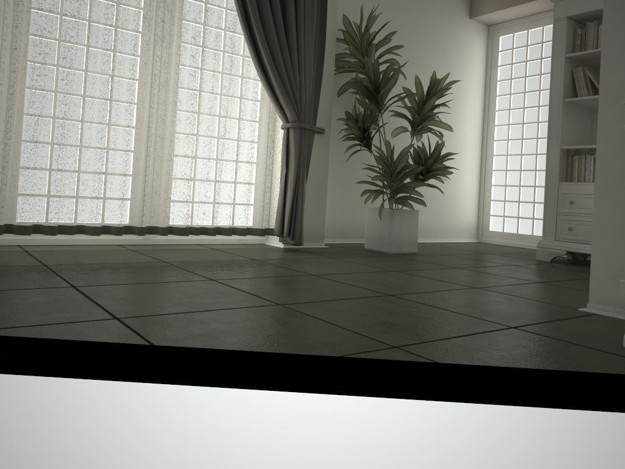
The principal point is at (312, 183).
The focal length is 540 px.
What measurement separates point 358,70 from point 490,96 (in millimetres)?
2399

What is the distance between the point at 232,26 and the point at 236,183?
112 centimetres

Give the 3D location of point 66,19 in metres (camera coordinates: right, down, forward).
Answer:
(-1.47, -0.98, 3.21)

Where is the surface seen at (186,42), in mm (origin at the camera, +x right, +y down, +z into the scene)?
(-874, -978, 3736)

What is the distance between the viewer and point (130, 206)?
3536mm

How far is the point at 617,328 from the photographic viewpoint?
201 centimetres

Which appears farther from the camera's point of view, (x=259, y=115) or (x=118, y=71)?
(x=259, y=115)

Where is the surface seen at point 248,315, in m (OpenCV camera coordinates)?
(-0.22, 0.45, 1.86)

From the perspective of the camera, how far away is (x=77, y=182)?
3285 millimetres

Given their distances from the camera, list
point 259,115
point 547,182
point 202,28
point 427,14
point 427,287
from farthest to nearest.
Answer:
point 427,14
point 547,182
point 259,115
point 202,28
point 427,287

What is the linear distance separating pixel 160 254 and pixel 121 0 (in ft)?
5.40

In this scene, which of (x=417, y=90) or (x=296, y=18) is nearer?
(x=296, y=18)

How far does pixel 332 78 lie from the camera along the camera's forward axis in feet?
14.8

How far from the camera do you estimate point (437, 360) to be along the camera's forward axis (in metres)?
1.46

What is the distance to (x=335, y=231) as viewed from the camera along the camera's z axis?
495 cm

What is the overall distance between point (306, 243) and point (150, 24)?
203 cm

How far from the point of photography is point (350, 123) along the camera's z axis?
14.5 feet

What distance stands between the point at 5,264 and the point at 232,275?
1.10 m

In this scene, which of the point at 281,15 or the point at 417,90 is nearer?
the point at 281,15

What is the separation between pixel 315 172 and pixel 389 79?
0.96m

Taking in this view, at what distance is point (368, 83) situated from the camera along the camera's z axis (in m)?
4.17

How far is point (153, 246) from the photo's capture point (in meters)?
3.79

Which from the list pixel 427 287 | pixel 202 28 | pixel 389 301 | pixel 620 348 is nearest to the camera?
pixel 620 348
